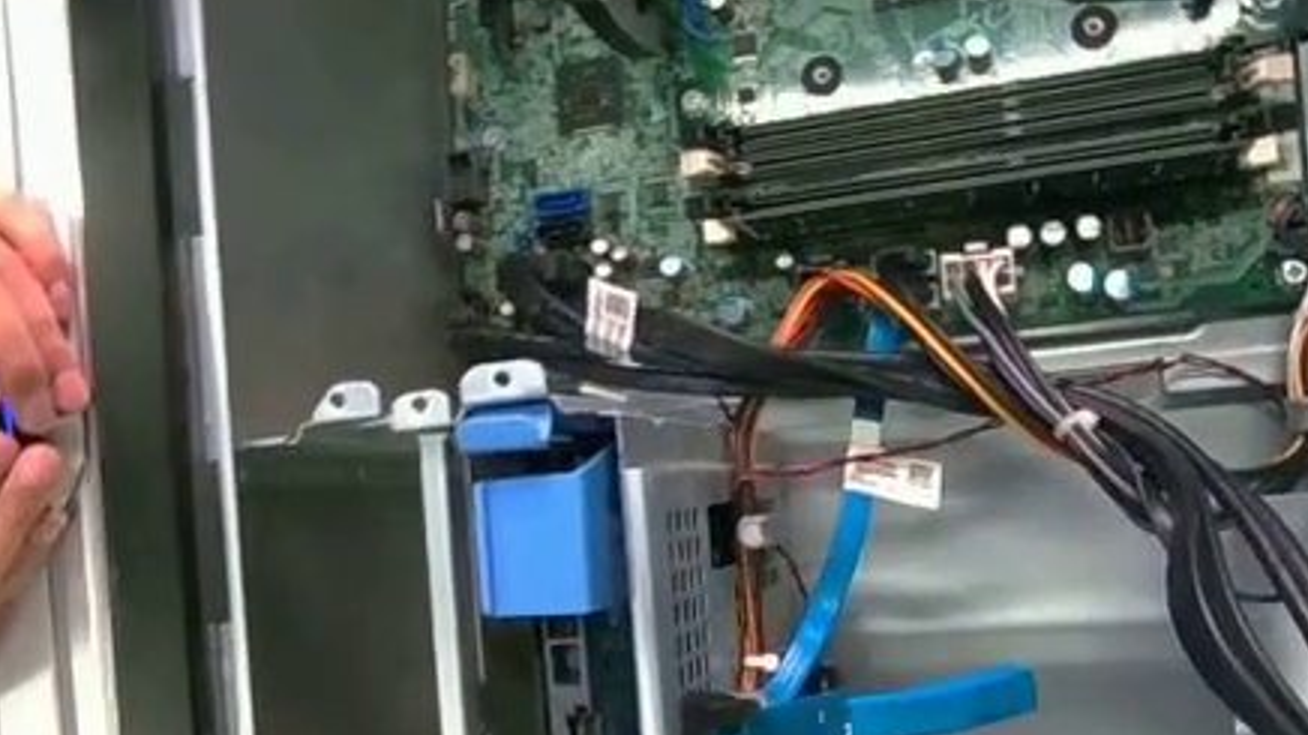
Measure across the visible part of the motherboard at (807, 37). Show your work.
Real size: about 24.7 cm
Edges: (451, 37), (1300, 37)
Size in pixels = 1300 - 451 = 849 px
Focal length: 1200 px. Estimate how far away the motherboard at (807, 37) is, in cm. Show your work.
Distance = focal length * real size / size in pixels = 1200 * 24.7 / 849 = 34.9 cm
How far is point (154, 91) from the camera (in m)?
0.232
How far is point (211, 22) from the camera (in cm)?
25.2
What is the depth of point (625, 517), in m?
0.229
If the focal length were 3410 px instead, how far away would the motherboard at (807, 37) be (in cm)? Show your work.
Distance = focal length * real size / size in pixels = 3410 * 24.7 / 849 = 99.2 cm
